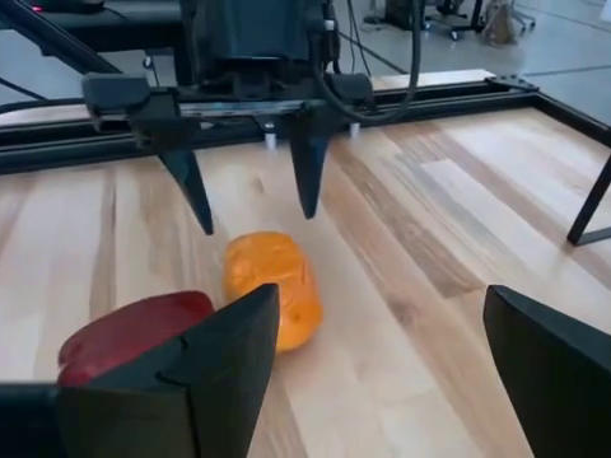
Q: Guess how far the spot at pixel (x=348, y=239) is from the lens. Report lengths in inches. Round it. Return JSON.
A: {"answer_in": 14}
Q: Out of the spot at pixel (x=97, y=430) and the spot at pixel (x=536, y=255), which is closer in? Return JSON.
A: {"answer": "spot at pixel (x=97, y=430)"}
Q: Let me know the depth of the spot at pixel (x=446, y=412). Report lengths in inches. Round it. Return JSON.
A: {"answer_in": 9}
Q: Is the distance from the camera to the spot at pixel (x=340, y=414) greater than the distance to the spot at pixel (x=513, y=61)? Return JSON.
A: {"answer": false}
